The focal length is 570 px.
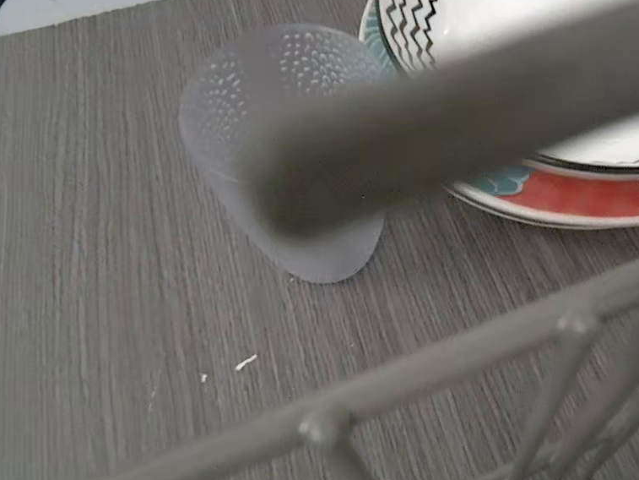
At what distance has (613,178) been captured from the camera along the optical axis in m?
0.185

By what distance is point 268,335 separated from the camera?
0.821 feet

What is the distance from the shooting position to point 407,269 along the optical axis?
0.253m

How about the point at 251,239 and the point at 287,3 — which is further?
the point at 287,3

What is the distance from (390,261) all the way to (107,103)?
190mm

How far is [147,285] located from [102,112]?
0.378ft

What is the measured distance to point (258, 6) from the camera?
14.83 inches

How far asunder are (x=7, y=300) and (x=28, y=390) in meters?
0.048

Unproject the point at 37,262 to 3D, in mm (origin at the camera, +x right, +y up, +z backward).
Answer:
(-127, -12, -299)

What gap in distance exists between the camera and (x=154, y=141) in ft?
1.082

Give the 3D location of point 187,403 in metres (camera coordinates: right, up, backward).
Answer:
(-0.051, -0.063, -0.242)

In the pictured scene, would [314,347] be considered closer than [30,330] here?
Yes

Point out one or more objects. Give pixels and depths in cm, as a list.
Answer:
- red-and-teal plate (621, 193): 18.7 cm

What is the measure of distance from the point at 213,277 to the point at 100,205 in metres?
0.076

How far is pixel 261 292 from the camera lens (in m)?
0.263

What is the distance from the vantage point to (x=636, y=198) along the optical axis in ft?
0.606

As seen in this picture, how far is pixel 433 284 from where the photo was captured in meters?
0.245

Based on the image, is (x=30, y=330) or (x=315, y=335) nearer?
(x=315, y=335)
